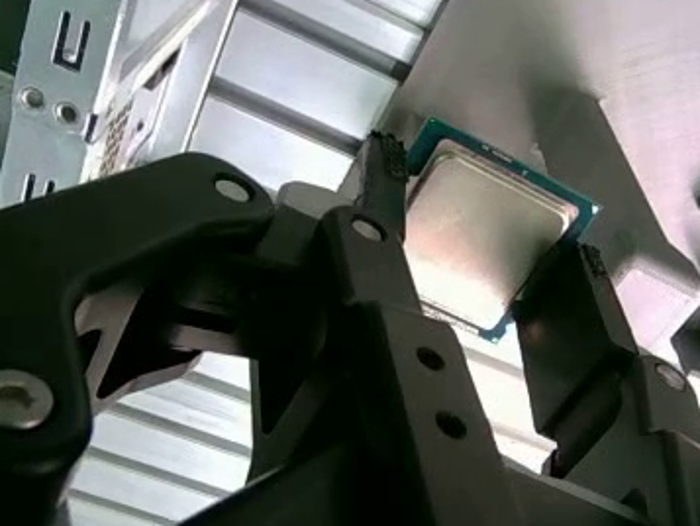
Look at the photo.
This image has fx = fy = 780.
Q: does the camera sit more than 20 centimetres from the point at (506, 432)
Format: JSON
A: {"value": true}
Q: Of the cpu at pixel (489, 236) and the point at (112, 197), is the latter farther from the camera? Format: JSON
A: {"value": false}
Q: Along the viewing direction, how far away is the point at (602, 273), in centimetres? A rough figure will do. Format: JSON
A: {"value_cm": 14}
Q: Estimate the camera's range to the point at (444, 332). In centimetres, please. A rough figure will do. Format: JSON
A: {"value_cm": 9}
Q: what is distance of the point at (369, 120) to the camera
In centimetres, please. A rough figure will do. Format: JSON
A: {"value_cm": 34}
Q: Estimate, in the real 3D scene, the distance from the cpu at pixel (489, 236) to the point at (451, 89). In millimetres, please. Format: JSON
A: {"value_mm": 191}
